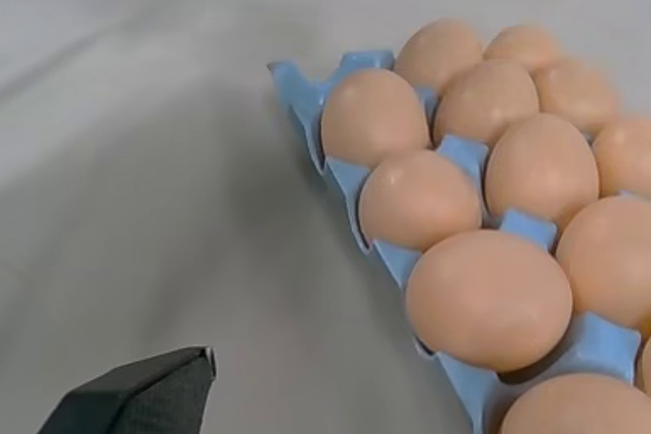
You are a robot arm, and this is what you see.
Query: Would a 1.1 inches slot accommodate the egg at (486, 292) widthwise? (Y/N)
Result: N.
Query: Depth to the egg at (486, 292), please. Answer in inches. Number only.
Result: 7.0
